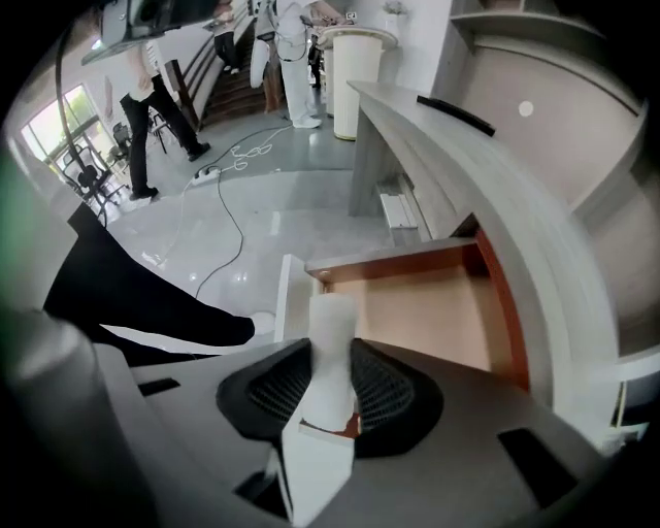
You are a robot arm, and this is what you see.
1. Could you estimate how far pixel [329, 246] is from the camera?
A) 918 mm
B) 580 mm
A
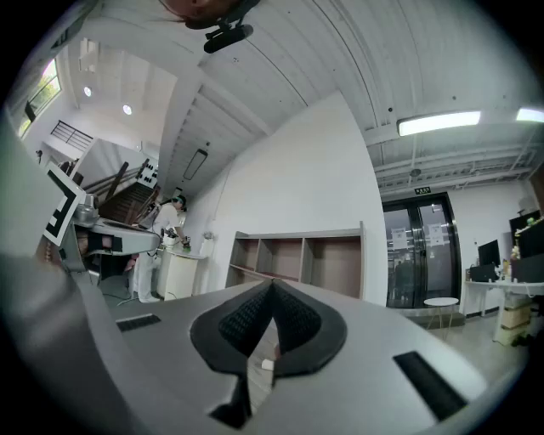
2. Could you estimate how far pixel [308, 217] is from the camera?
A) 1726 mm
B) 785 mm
B
